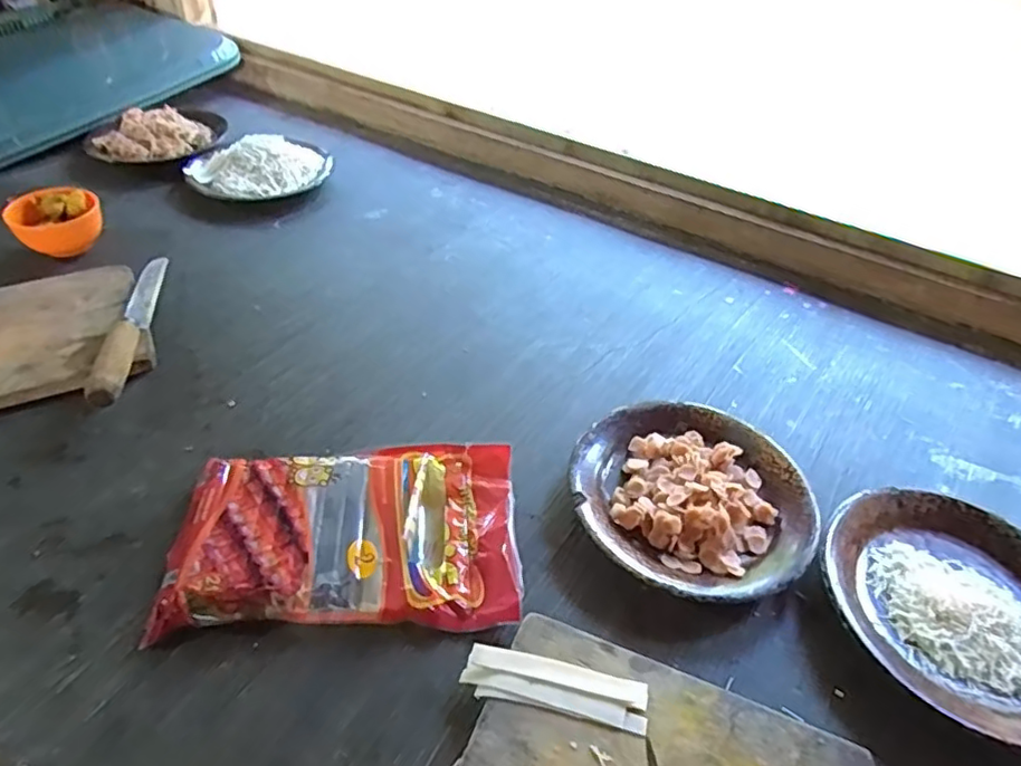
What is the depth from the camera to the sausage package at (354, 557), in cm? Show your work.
Edges: (168, 550), (516, 536)
Actual size parallel to the image plane ≈ 25.1 cm
Size in the image = √((516 − 168)² + (550 − 536)²) = 348 px
Focal length ≈ 640 px
Distance from the camera = focal length × actual size / size in the image = 640 × 25.1 / 348 = 46.2 cm
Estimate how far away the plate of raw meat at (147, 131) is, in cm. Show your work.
Edges: (83, 143), (227, 127)
Actual size parallel to the image plane ≈ 20.6 cm
Size in the image = √((227 − 83)² + (143 − 127)²) = 145 px
Distance from the camera = focal length × actual size / size in the image = 640 × 20.6 / 145 = 90.9 cm
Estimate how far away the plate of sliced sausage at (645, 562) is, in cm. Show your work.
Edges: (573, 501), (817, 501)
Actual size parallel to the image plane ≈ 19.2 cm
Size in the image = 817 − 573 = 244 px
Distance from the camera = focal length × actual size / size in the image = 640 × 19.2 / 244 = 50.4 cm
